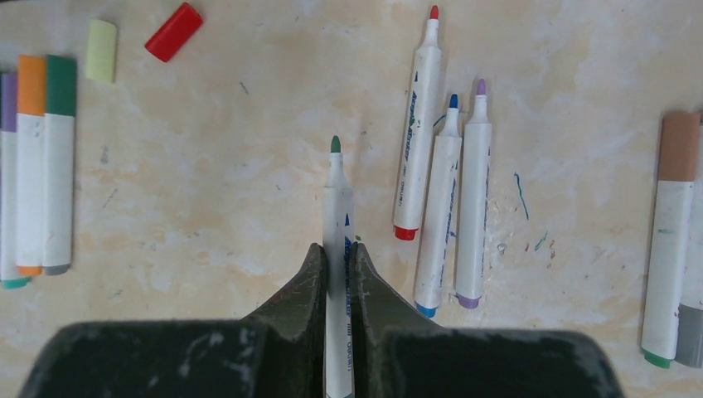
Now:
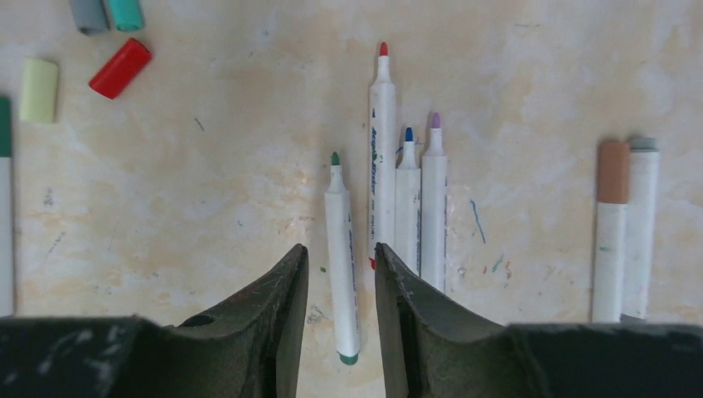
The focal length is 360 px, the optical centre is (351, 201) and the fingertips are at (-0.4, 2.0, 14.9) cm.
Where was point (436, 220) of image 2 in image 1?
[477, 191]
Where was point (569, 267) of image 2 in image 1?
[621, 250]
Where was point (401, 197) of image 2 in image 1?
[438, 165]
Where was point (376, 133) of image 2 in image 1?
[417, 98]
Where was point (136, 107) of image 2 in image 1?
[186, 70]
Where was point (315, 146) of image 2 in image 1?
[356, 111]
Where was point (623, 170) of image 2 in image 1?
[691, 144]
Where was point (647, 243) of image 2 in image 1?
out of view
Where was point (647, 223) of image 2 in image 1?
out of view
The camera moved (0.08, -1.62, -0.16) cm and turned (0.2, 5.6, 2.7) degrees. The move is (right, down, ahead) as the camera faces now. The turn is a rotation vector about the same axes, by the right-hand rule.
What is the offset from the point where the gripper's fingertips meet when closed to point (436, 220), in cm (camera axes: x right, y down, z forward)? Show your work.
In image 1: (477, 191)
Lens distortion: small
Corrected for the turn = (477, 191) rotated by (-0.2, -5.6, -2.7) degrees = (438, 188)
Disparity in y = 188 − 220 = -32 px
Pixels from centre = 188 − 201 = -13 px
Depth = (focal length × move down − pixels from centre × move ahead) / disparity = (360 × (-1.62) − (-13) × (-0.16)) / (-32) = (-583.2 − 2.08) / (-32) = -585.28 / (-32) = 18.3 cm
Right of the camera = (x − centre x) × depth / focal length = (436 − 351) × 18.3 / 360 = 4.3 cm
Down from the camera = (y − centre y) × depth / focal length = (220 − 201) × 18.3 / 360 = 1.0 cm
From the fingertips = (right, down, depth) − fingertips = (4.3, 1.0, 18.3) − (-0.4, 2.0, 14.9) = (4.7, -1.0, 3.4) cm
Between the fingers? no
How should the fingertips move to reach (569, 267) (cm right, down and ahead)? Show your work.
In image 1: (621, 250)
Lens distortion: small
Corrected for the turn = (621, 250) rotated by (-0.2, -5.6, -2.7) degrees = (572, 237)
Disparity in y = 237 − 267 = -30 px
Pixels from centre = 237 − 201 = 36 px
Depth = (focal length × move down − pixels from centre × move ahead) / disparity = (360 × (-1.62) − 36 × (-0.16)) / (-30) = (-583.2 − (-5.76)) / (-30) = -577.44 / (-30) = 19.2 cm
Right of the camera ≈ 11.8 cm
Down from the camera ≈ 3.6 cm
From the fingertips = (right, down, depth) − fingertips = (11.8, 3.6, 19.2) − (-0.4, 2.0, 14.9) = (12.2, 1.6, 4.3) cm
Between the fingers? no
